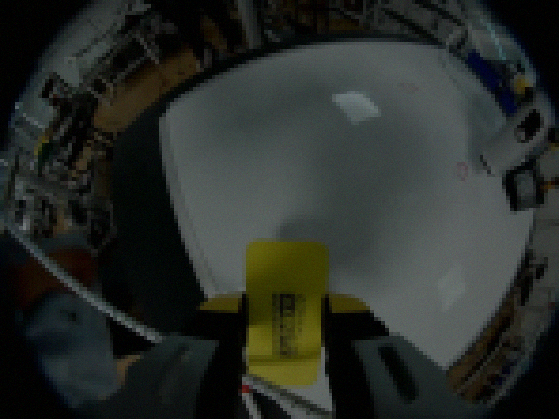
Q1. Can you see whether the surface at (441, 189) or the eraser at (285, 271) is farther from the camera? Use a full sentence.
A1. Given the surface at (441, 189) and the eraser at (285, 271), the farther one from the lens is the surface at (441, 189).

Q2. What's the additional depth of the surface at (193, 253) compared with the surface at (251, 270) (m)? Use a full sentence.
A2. Taking the surface at (251, 270) as the reference, the surface at (193, 253) is farther away by 0.084 m.

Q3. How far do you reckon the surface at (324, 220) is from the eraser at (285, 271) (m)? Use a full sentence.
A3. The Euclidean distance from the surface at (324, 220) to the eraser at (285, 271) measures 0.090 m.

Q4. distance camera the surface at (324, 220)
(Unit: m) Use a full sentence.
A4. Along the camera's viewing axis, the surface at (324, 220) is 0.172 m out.

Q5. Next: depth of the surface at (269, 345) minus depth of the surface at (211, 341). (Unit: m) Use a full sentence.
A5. Relative to the surface at (211, 341), the surface at (269, 345) is further back by 0.035 m.

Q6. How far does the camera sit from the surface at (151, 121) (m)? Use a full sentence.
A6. The depth at the surface at (151, 121) is 0.224 m.

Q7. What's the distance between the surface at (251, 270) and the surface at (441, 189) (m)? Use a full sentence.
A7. As the crow flies, the surface at (251, 270) to the surface at (441, 189) is 0.233 m.

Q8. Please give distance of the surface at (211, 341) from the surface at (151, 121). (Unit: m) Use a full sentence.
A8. A string stretched from the surface at (211, 341) to the surface at (151, 121) would measure 0.334 m.

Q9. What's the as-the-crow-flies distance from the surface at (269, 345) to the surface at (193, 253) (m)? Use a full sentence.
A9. The Euclidean distance from the surface at (269, 345) to the surface at (193, 253) measures 0.132 m.

